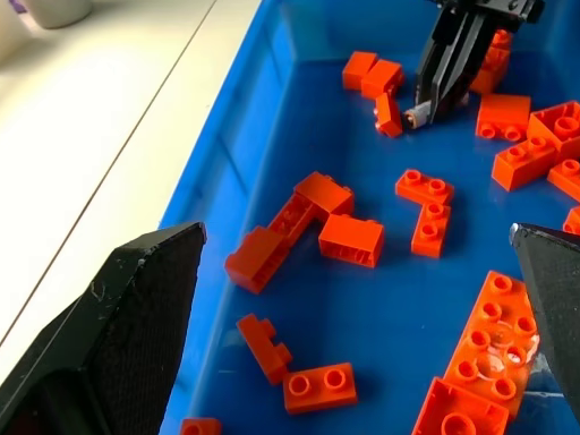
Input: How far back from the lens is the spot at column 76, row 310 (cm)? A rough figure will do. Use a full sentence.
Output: The camera's distance to the spot at column 76, row 310 comes out to 7 cm.
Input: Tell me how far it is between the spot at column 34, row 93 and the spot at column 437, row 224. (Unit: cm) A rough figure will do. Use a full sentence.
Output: The vector from the spot at column 34, row 93 to the spot at column 437, row 224 has a length of 37 cm.
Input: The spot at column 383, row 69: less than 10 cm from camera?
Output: no
